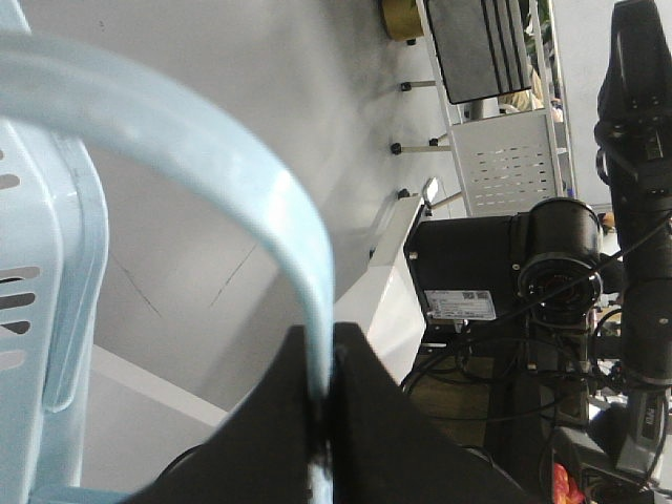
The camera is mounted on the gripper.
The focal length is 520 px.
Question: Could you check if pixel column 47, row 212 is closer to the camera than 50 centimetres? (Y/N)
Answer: Y

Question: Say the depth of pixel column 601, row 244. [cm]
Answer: From where the picture was taken, pixel column 601, row 244 is about 45.1 centimetres away.

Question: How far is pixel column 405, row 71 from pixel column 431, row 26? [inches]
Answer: As the crow flies, pixel column 405, row 71 to pixel column 431, row 26 is 33.0 inches.

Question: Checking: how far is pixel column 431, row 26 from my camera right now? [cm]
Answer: Measured from the camera, pixel column 431, row 26 is 199.9 centimetres away.

